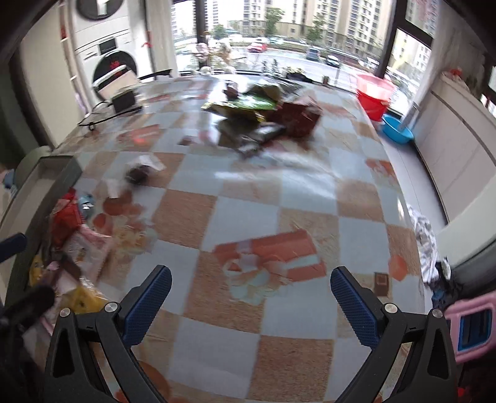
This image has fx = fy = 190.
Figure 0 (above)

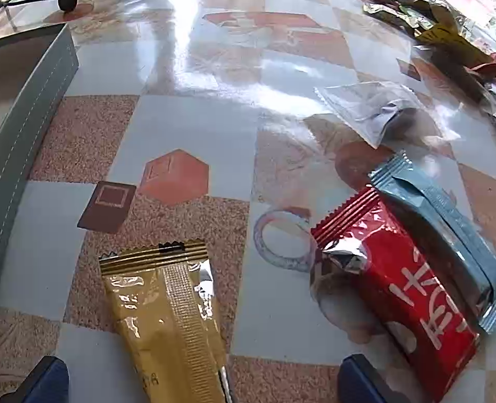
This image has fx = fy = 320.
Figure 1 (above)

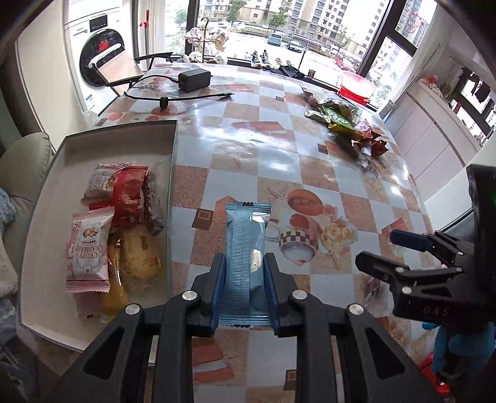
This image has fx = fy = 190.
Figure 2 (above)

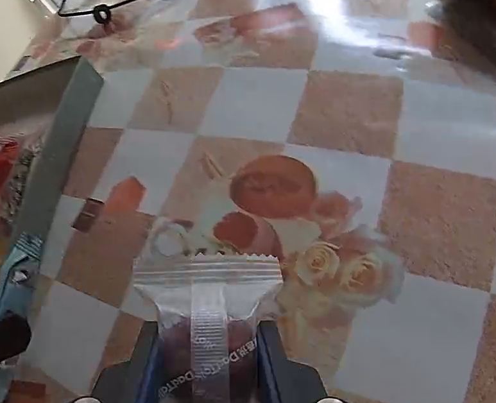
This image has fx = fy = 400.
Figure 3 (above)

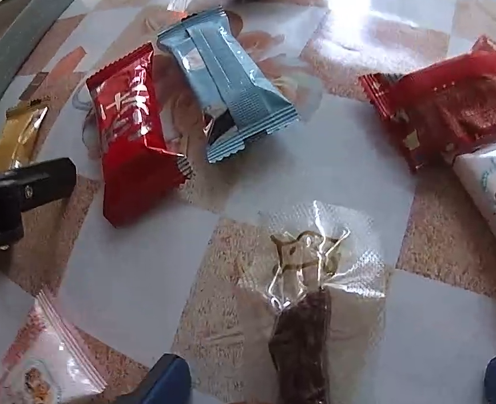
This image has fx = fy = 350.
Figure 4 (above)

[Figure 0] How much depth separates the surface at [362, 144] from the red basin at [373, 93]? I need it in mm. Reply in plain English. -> The depth of the red basin at [373, 93] minus the depth of the surface at [362, 144] comes out to 824 millimetres.
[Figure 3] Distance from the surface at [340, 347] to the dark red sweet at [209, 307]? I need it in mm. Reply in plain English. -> The direct distance between the dark red sweet at [209, 307] and the surface at [340, 347] works out to 100 millimetres.
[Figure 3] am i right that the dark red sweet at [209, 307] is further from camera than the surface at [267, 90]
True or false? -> False.
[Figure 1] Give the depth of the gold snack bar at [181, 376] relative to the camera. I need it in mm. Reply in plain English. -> The camera sees the gold snack bar at [181, 376] at a depth of 88 millimetres.
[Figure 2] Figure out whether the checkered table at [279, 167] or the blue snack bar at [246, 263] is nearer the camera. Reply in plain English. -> Of the blue snack bar at [246, 263] and the checkered table at [279, 167], the lower depth value goes to the blue snack bar.
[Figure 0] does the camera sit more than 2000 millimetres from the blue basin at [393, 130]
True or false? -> False.
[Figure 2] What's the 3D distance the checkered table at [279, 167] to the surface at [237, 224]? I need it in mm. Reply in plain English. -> distance from the checkered table at [279, 167] to the surface at [237, 224] is roughly 164 millimetres
